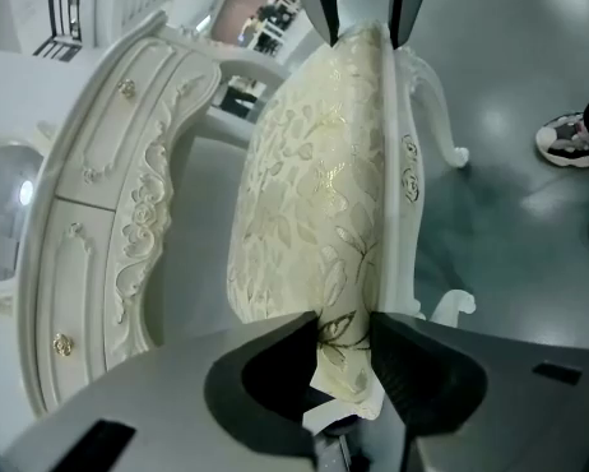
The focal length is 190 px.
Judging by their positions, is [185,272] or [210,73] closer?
[210,73]

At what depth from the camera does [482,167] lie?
31.1 centimetres

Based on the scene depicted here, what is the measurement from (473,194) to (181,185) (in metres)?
0.931

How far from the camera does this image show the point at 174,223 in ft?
2.166

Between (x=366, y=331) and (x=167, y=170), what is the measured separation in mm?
384

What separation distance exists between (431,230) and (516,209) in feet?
0.720

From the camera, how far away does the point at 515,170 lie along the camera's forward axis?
0.242 meters

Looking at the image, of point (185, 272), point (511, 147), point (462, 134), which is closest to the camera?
point (511, 147)

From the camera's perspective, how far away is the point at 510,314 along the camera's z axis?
232 millimetres

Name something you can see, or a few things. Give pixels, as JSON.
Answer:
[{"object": "dressing table", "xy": [124, 203]}]

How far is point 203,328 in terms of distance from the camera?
0.672 metres

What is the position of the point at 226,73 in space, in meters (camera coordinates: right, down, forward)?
(-0.206, -0.422, 0.416)

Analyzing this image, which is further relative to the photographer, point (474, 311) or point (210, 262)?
point (210, 262)

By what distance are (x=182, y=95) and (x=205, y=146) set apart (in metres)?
0.462

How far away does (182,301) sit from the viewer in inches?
25.55

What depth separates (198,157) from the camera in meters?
0.726

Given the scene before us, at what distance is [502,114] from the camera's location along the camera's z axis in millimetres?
254

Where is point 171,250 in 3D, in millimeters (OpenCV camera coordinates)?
(-429, 55, 646)
